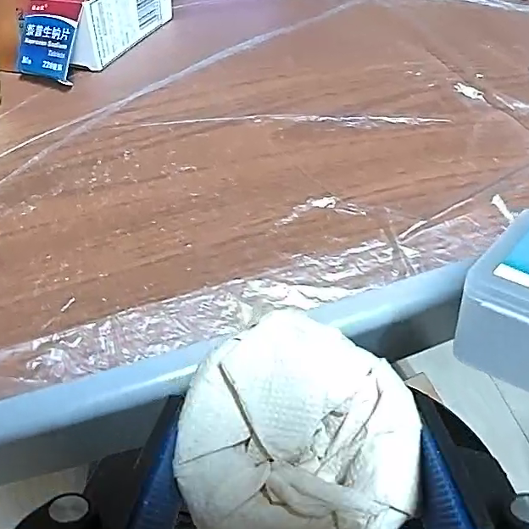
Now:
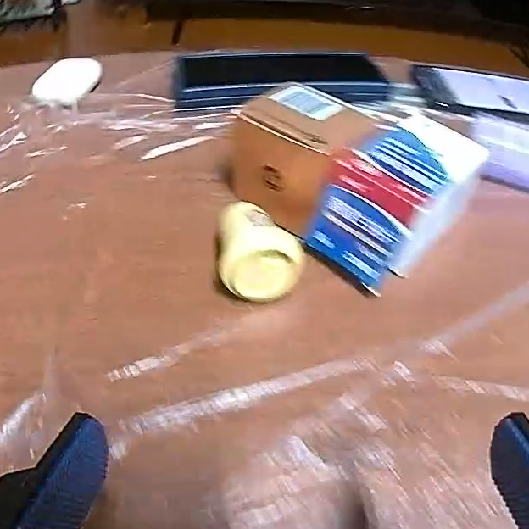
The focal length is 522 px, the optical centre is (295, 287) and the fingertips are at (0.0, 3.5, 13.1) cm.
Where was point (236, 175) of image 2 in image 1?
out of view
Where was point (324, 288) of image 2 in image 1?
[30, 97]
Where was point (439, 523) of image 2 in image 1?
[104, 226]
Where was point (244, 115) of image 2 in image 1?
out of view
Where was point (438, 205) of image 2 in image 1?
[108, 0]
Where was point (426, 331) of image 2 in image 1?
[115, 99]
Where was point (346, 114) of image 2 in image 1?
out of view
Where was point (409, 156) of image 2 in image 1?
out of view
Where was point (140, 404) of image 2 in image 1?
out of view
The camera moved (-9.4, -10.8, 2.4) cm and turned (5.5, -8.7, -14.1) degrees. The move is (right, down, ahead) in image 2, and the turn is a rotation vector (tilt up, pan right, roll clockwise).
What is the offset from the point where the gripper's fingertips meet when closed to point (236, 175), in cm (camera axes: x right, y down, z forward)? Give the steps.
Same point in image 1: out of view, so can't triangulate
Depth by eye: about 27.6 cm
Right of the camera = (x - centre x) * depth / focal length = (236 - 295) * 27.6 / 522 = -3.1 cm
Down from the camera = (y - centre y) * depth / focal length = (175 - 287) * 27.6 / 522 = -5.9 cm
Offset = (right, down, depth) - fingertips = (-3.1, -5.9, 27.6) - (0.0, 3.5, 13.1) = (-3.1, -9.4, 14.5) cm
Between the fingers? no
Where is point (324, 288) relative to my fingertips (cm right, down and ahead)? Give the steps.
Same point in image 1: (30, 97)
Lens distortion: too large to triangulate
Depth by eye: about 25.2 cm
Right of the camera = (x - centre x) * depth / focal length = (324 - 295) * 25.2 / 522 = 1.4 cm
Down from the camera = (y - centre y) * depth / focal length = (288 - 287) * 25.2 / 522 = 0.0 cm
Offset = (right, down, depth) - fingertips = (1.4, 0.0, 25.2) - (0.0, 3.5, 13.1) = (1.4, -3.5, 12.1) cm
Between the fingers? no
